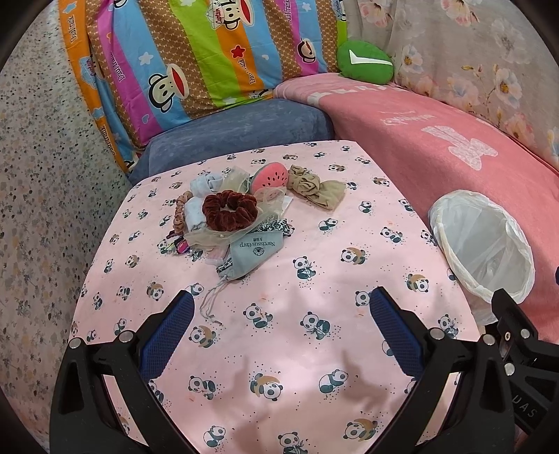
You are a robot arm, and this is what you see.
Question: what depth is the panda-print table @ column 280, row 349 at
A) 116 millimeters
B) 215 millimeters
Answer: B) 215 millimeters

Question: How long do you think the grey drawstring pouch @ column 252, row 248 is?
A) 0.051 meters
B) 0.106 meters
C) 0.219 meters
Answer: B) 0.106 meters

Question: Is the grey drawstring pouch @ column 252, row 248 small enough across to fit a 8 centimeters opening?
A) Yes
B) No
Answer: A) Yes

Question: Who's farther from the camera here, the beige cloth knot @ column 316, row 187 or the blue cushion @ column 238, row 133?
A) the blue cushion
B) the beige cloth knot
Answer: A) the blue cushion

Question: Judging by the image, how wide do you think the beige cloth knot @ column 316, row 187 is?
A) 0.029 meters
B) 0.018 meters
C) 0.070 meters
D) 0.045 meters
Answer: D) 0.045 meters

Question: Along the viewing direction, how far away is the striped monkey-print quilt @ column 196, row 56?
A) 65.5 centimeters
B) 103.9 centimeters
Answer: A) 65.5 centimeters

